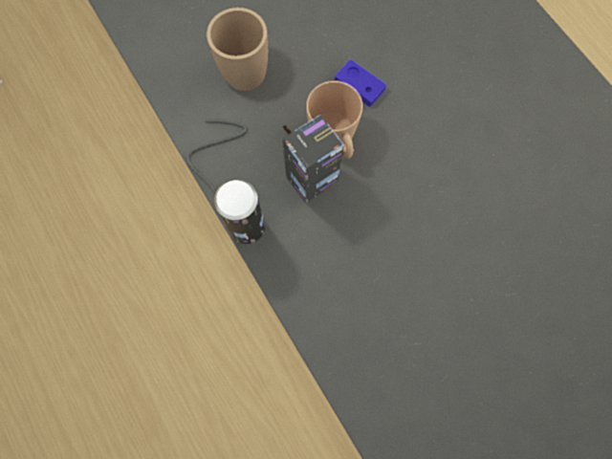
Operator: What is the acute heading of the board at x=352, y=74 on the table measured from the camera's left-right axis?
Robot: 40°.
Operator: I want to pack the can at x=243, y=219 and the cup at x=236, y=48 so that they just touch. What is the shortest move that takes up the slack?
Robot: 7.7 inches.
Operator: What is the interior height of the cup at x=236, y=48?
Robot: 3.7 inches.
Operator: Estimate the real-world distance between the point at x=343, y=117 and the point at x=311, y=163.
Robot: 7.8 inches.
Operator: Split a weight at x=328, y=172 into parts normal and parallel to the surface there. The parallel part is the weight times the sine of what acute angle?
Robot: 90°.
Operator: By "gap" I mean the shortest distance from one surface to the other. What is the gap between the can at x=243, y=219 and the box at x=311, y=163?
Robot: 2.6 inches.
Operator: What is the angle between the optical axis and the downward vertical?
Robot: 15°.
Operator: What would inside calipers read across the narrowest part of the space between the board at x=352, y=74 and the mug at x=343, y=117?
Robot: 1.4 inches.
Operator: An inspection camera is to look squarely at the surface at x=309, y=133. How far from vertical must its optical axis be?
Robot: 0°.
